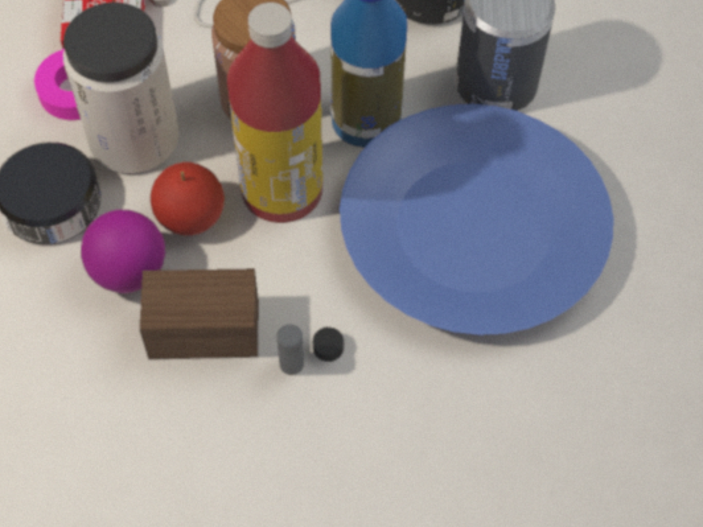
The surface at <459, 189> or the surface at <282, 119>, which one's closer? surface at <282, 119>
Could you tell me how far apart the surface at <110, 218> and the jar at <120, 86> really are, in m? 0.103
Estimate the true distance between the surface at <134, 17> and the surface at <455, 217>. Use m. 0.307
